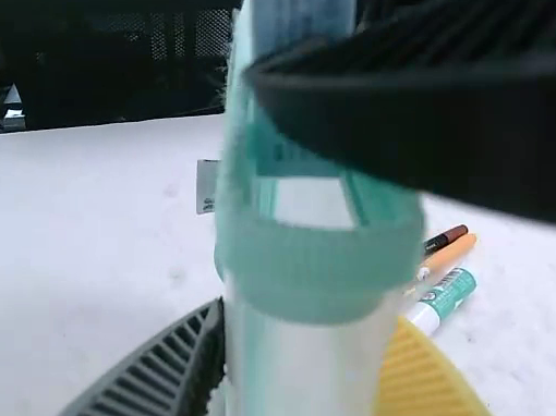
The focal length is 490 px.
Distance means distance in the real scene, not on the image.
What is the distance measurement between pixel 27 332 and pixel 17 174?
16.5 centimetres

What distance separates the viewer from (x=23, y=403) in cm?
25.8

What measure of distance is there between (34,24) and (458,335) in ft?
1.857

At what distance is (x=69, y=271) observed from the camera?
0.327m

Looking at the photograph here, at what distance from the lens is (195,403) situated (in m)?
0.099

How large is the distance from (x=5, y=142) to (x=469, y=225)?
1.319 ft

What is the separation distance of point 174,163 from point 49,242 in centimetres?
12.3

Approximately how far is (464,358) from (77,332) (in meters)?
0.230

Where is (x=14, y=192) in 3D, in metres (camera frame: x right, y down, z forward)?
(-0.210, -0.013, 0.386)

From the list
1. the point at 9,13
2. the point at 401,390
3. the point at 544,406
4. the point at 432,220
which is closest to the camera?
the point at 401,390

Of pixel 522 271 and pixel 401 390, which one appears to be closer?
pixel 401 390

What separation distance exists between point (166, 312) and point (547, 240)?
280mm

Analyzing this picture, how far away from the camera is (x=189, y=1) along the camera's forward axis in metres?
0.583

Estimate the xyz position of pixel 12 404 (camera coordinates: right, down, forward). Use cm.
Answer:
(-14.1, 10.5, 25.8)

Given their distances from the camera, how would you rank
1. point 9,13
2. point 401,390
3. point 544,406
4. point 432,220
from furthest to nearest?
point 9,13 > point 432,220 > point 544,406 > point 401,390

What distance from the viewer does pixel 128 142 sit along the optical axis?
0.442 m

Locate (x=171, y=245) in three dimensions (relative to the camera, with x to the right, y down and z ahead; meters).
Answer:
(-0.076, 0.027, 0.349)

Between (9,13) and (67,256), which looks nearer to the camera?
(67,256)

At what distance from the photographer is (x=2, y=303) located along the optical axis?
306 millimetres

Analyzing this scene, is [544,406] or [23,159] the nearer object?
[544,406]

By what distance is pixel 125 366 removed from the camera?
10.0 cm

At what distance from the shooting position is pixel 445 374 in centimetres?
10.2

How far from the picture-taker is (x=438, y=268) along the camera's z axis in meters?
0.349
